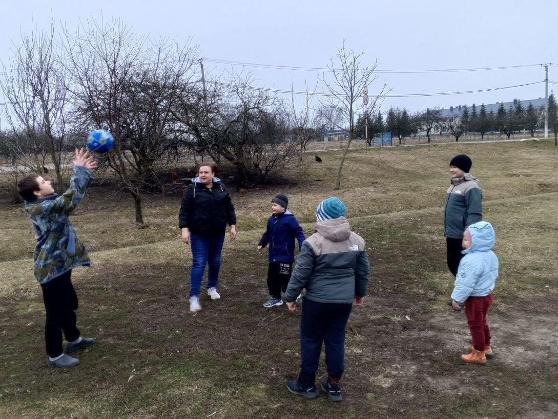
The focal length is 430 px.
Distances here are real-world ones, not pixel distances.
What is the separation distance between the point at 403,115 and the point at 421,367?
41.2m

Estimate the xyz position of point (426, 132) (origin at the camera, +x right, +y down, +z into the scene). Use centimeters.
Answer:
(1657, -873, 4879)

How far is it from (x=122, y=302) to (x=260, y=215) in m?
6.86

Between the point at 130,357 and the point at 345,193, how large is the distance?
11.9 meters

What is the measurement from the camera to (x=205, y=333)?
14.8ft

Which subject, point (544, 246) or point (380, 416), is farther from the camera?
point (544, 246)

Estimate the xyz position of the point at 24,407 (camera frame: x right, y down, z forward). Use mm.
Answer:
(-1933, 1506, 3234)

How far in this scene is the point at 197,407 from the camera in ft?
10.6

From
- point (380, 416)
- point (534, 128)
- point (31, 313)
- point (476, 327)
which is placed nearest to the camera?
point (380, 416)

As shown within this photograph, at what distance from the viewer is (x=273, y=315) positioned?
4973mm

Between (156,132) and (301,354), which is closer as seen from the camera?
(301,354)

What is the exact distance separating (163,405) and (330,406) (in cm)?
125

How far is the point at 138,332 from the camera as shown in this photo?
15.0 feet

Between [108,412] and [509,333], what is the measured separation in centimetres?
382

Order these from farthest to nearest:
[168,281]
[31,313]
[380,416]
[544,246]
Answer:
1. [544,246]
2. [168,281]
3. [31,313]
4. [380,416]

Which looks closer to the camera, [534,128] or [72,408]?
[72,408]

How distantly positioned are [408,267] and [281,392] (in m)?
4.02

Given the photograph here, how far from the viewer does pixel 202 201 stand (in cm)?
506

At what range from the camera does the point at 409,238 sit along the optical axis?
8727 millimetres

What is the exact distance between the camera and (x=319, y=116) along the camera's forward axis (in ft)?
64.3

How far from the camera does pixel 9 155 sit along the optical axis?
45.7 ft

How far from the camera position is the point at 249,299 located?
5514 millimetres

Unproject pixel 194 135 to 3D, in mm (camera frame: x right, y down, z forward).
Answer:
(-3192, -2801, 16089)
